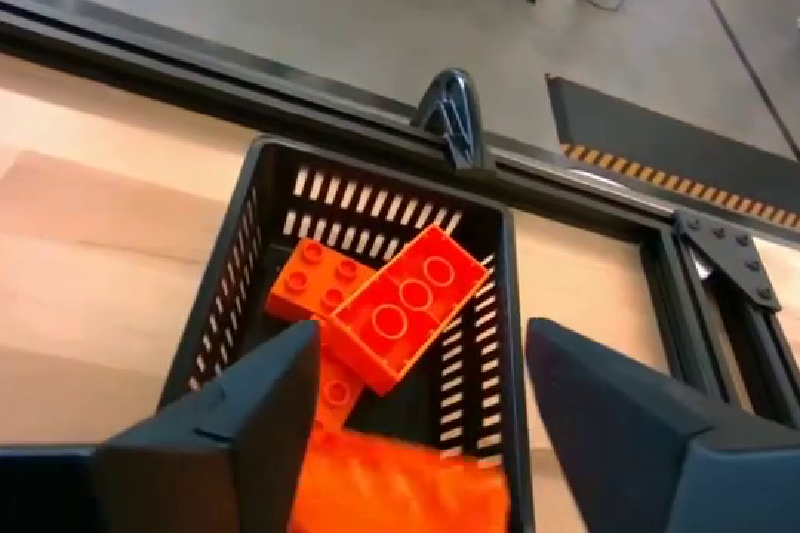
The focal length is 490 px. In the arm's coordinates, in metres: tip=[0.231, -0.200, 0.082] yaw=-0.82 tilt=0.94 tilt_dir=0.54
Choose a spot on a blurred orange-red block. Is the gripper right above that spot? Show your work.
Blurred orange-red block: at (369, 489)
Where the gripper would land: (354, 429)
Offset right in the image ≈ 0.000 m
Offset up in the image ≈ -0.023 m
Image right, in the arm's axes = (cos(yaw), sin(yaw)) = (cos(-0.82), sin(-0.82)) = (0.682, -0.731)
Image up, in the arm's axes = (-sin(yaw), cos(yaw)) = (0.731, 0.682)
Move = offset right * image right + offset up * image up = 0.000 * (0.682, -0.731) + (-0.023) * (0.731, 0.682) = (-0.017, -0.016) m
Target = tip + move = (0.231, -0.200) + (-0.017, -0.016) = (0.214, -0.216) m
Length of the move = sqrt((-0.017)^2 + (-0.016)^2) = 0.023 m
Lined up (within 0.02 m)? 0.023 >= 0.02, so no
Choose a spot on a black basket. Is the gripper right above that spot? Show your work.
Black basket: at (252, 253)
Where the gripper would land: (354, 429)
Offset right in the image ≈ -0.047 m
Offset up in the image ≈ 0.068 m
Image right, in the arm's axes = (cos(yaw), sin(yaw)) = (cos(-0.82), sin(-0.82)) = (0.682, -0.731)
Image up, in the arm's axes = (-sin(yaw), cos(yaw)) = (0.731, 0.682)
Move = offset right * image right + offset up * image up = -0.047 * (0.682, -0.731) + 0.068 * (0.731, 0.682) = (0.018, 0.081) m
Target = tip + move = (0.231, -0.200) + (0.018, 0.081) = (0.249, -0.119) m
Length of the move = sqrt(0.018^2 + 0.081^2) = 0.083 m
Lined up (within 0.02 m)? 0.083 >= 0.02, so no
